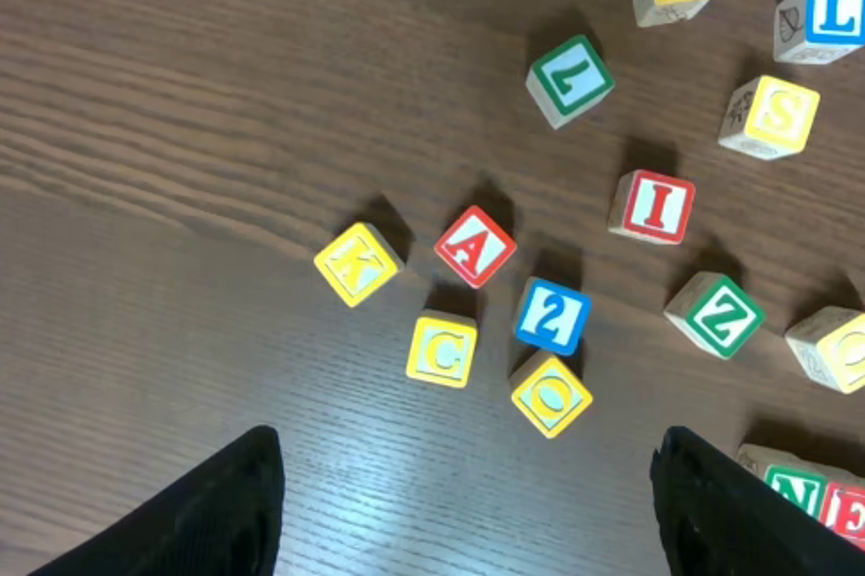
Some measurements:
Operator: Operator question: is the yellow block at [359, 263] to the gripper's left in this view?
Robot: Yes.
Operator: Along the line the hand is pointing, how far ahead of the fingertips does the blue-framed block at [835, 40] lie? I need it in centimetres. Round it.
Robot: Approx. 22 cm.
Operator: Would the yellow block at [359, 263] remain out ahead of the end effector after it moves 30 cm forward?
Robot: No.
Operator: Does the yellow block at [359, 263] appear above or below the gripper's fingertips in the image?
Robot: Above.
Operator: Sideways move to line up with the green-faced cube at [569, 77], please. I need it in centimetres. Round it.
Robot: Right by 5 cm.
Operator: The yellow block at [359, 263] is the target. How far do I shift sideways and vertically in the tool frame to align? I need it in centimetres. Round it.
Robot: Left by 5 cm, then down by 5 cm.
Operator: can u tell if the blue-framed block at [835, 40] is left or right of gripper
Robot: Right.
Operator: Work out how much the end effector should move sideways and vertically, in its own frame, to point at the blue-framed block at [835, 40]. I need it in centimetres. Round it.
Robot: Right by 18 cm, then up by 4 cm.
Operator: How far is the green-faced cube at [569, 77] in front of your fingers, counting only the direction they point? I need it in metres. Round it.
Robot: Approx. 0.21 m.
